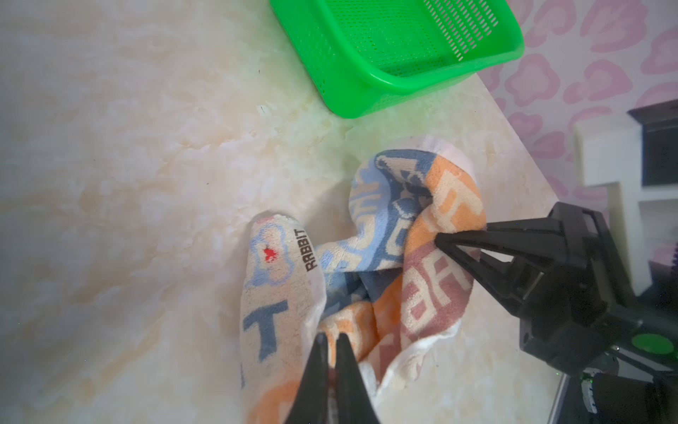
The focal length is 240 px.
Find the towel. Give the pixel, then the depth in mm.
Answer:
(366,257), 209 mm

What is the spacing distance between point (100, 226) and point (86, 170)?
0.145 ft

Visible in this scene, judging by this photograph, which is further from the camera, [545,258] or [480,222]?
[480,222]

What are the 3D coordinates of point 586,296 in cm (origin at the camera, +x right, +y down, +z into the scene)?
(15.3, 4.8, 14.2)

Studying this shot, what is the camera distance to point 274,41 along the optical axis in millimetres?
296

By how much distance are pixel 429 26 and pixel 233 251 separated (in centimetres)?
50.7

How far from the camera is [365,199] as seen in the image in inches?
8.87

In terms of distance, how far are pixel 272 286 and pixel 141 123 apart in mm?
179

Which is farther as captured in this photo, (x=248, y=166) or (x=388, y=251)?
(x=248, y=166)

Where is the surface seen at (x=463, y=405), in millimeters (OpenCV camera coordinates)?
(144, 199, 259)

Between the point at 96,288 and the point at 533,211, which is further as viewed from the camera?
the point at 533,211

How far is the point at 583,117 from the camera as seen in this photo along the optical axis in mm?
449

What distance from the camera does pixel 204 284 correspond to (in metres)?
0.195

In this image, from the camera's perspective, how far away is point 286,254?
0.655 ft

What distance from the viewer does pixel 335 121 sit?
0.982ft

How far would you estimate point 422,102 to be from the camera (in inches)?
15.10

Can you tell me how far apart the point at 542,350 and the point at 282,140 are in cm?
27.2

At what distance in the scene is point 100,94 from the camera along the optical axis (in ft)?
0.667

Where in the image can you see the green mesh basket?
(403,82)
